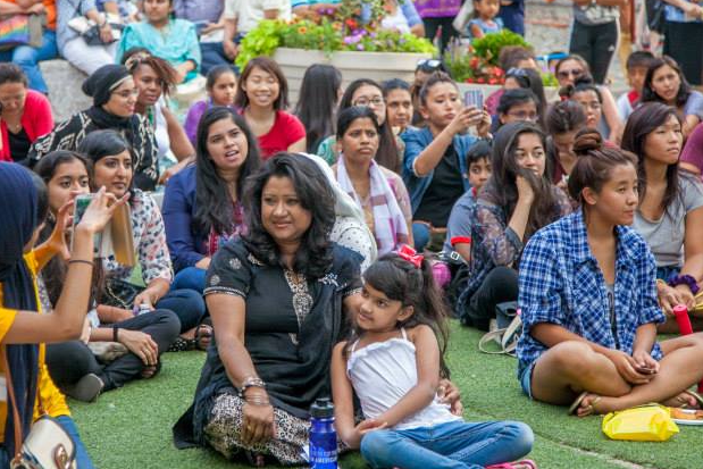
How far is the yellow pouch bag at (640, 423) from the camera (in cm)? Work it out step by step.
Edges: (601, 427), (679, 427)
True span ≈ 30.9 cm
Span in pixels = 679 − 601 = 78 px
Focal length ≈ 1430 px
Depth = focal length × true span ÷ span in pixels = 1430 × 30.9 ÷ 78 = 566.5 cm
